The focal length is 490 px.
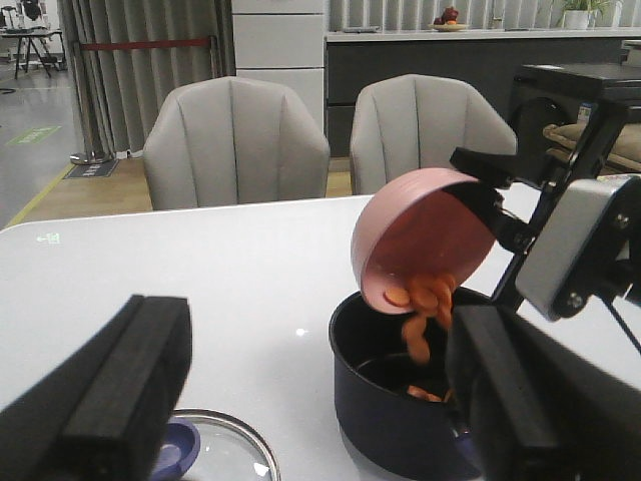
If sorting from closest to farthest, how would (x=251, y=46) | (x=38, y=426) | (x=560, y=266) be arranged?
(x=38, y=426) → (x=560, y=266) → (x=251, y=46)

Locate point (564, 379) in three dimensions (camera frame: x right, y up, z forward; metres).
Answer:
(0.038, -0.025, 0.077)

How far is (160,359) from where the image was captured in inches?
3.22

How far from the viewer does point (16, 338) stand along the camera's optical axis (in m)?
0.554

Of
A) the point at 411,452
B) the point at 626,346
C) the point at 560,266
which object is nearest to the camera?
the point at 560,266

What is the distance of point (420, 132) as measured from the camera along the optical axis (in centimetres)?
142.9

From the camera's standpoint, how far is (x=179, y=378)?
0.311ft

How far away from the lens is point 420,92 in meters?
1.432

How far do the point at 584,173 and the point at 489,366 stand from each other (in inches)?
10.72

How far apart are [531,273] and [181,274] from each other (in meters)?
0.522

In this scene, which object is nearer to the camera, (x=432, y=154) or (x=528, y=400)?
(x=528, y=400)

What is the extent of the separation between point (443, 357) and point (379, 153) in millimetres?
922

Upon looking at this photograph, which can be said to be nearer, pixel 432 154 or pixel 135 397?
pixel 135 397

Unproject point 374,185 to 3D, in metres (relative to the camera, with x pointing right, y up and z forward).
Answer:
(0.146, 0.089, 1.353)

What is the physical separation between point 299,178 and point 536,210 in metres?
1.027

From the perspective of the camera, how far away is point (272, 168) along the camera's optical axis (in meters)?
1.361

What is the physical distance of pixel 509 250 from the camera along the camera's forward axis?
1.084ft

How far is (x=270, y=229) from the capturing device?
822 mm

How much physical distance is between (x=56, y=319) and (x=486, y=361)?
0.611 meters

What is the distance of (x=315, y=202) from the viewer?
938 mm

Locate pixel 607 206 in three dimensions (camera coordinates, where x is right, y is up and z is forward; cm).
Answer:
(13.3, 0.5, 23.1)

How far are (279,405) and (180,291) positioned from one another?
0.827ft

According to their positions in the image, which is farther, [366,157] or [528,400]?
[366,157]
